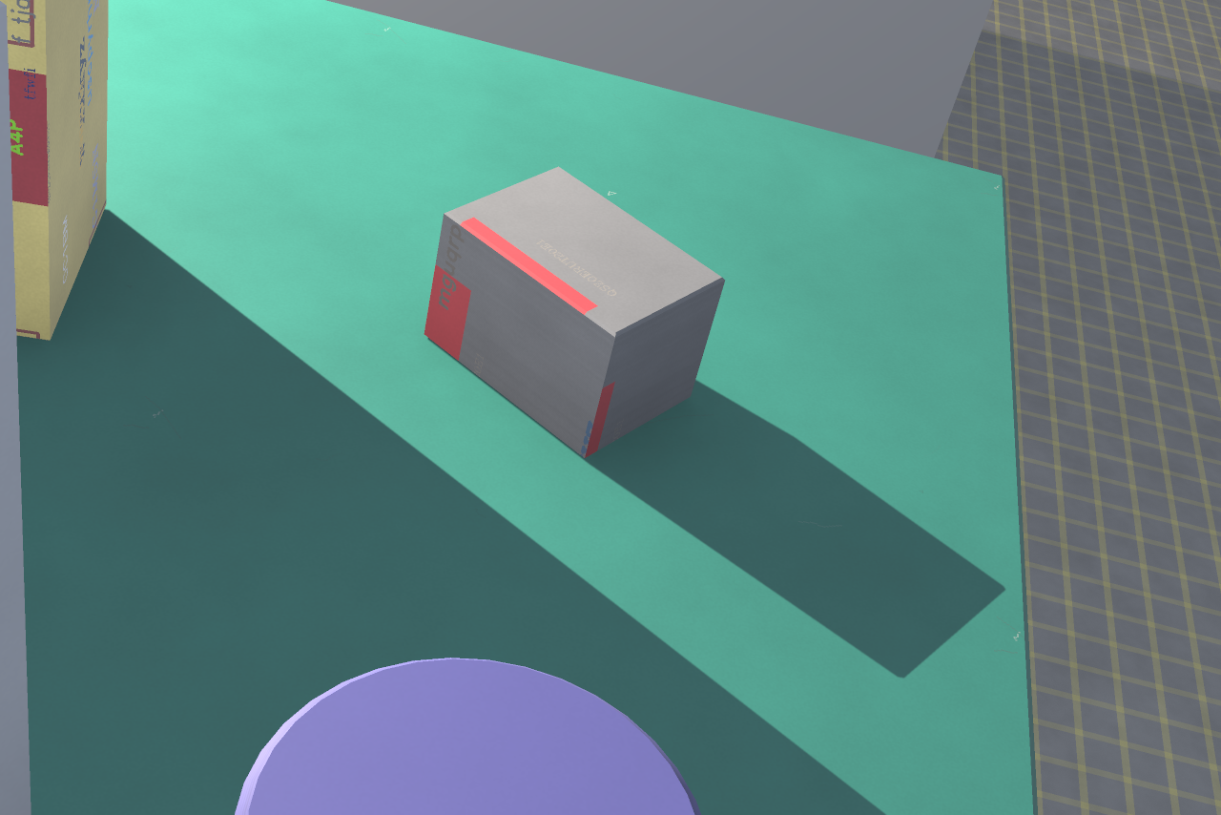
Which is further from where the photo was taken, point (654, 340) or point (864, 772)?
point (654, 340)

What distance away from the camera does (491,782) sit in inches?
10.16

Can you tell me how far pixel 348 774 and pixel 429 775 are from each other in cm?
1.2

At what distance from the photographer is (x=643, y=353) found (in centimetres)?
45.3

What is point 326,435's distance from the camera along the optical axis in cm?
45.0

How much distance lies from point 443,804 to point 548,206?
25.0 cm

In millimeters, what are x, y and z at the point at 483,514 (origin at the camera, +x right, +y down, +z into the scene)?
(-33, 28, 439)

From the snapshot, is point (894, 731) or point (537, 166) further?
point (537, 166)

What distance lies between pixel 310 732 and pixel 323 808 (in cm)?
1.4

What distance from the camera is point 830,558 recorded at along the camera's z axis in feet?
1.484

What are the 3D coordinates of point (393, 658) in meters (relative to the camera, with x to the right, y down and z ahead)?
(-0.051, 0.059, 0.396)

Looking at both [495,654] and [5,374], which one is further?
[495,654]

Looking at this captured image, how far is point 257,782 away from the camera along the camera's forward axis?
250 mm

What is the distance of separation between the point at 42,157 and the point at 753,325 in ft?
0.714

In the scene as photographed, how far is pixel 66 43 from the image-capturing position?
0.421m

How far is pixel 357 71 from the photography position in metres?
0.598

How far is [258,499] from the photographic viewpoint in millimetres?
427
